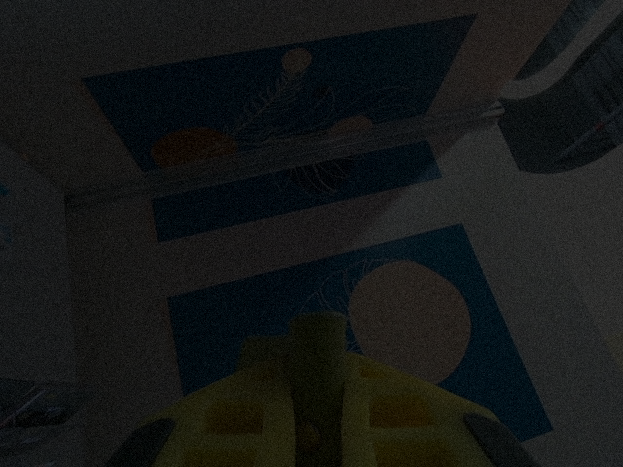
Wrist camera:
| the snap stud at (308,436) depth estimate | 5.8 centimetres |
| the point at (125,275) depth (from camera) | 71.1 centimetres |
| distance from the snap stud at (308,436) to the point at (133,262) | 74.5 centimetres |
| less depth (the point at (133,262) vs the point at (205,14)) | The point at (205,14) |
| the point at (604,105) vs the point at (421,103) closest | The point at (421,103) |
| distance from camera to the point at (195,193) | 78.7 centimetres |
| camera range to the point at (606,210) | 209.7 centimetres |
